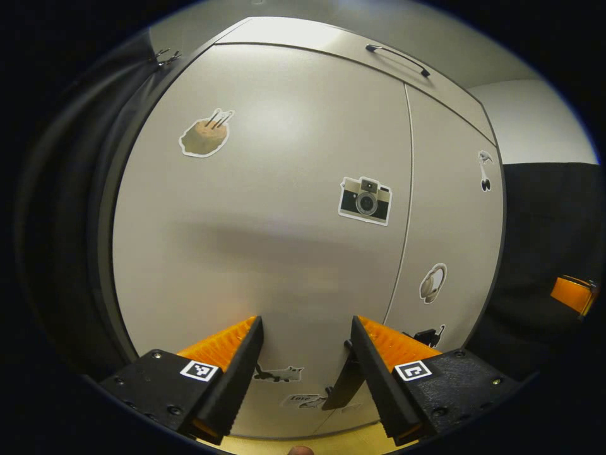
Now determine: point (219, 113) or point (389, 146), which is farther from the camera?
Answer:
Point (389, 146)
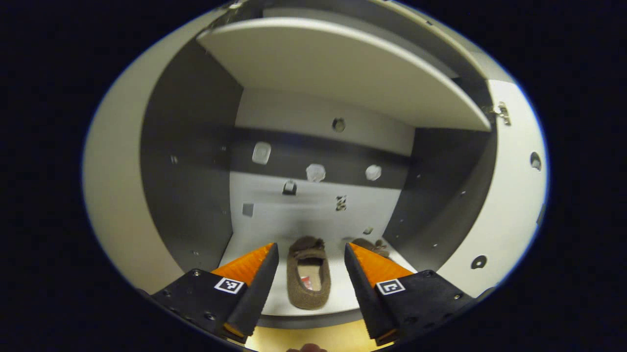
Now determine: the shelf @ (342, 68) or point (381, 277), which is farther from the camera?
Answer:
The shelf @ (342, 68)
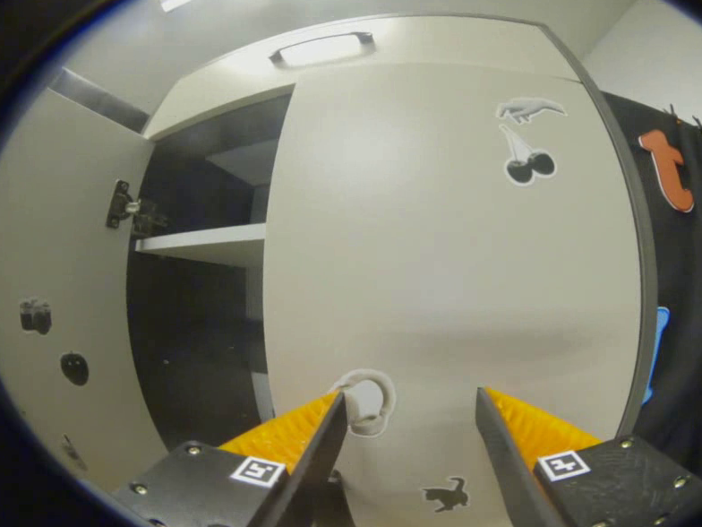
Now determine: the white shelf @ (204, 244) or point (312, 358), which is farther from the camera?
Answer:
The white shelf @ (204, 244)
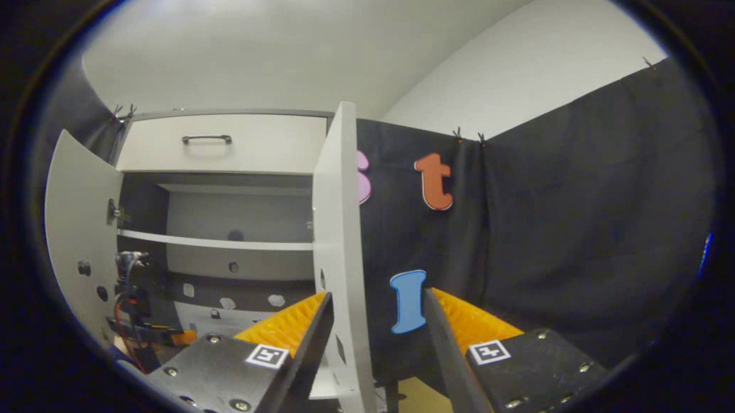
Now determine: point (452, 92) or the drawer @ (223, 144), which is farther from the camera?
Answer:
Point (452, 92)
